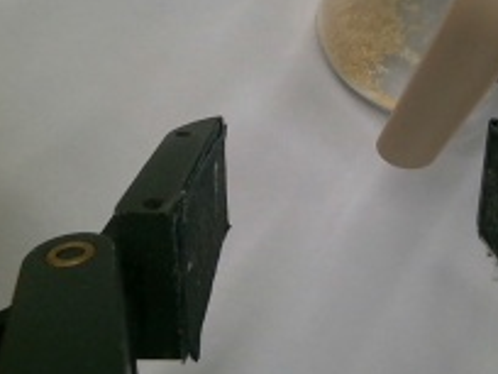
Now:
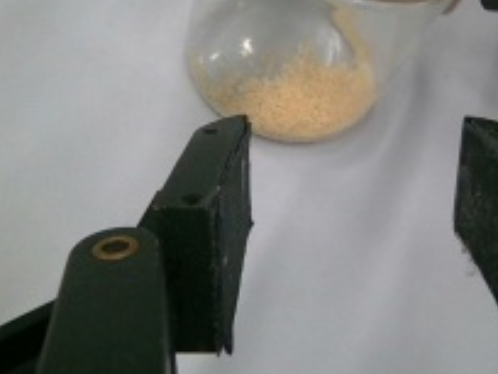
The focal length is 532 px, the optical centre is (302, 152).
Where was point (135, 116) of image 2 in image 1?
[270, 15]
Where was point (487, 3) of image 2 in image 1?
moved
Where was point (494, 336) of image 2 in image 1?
out of view
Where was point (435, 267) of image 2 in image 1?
out of view
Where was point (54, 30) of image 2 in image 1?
out of view
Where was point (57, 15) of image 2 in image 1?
out of view
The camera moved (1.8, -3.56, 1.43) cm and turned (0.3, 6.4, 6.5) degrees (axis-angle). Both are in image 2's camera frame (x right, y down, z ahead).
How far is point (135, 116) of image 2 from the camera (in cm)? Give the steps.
Match in image 1: (270, 15)
Lens distortion: small
Without the rotation = (270, 15) rotated by (-0.3, -6.4, -6.5) degrees = (194, 24)
Disparity in y = 24 - 116 = -92 px
Pixels from centre = 24 - 152 = -128 px
Depth = (focal length * move down - pixels from centre * move ahead) / disparity = (532 * (-3.56) - (-128) * 1.43) / (-92) = (-1893.92 - (-183.04)) / (-92) = -1710.88 / (-92) = 18.6 cm
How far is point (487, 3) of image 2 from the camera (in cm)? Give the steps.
Match in image 1: it moved, so can't triangulate
Depth by eye ≈ 18.9 cm
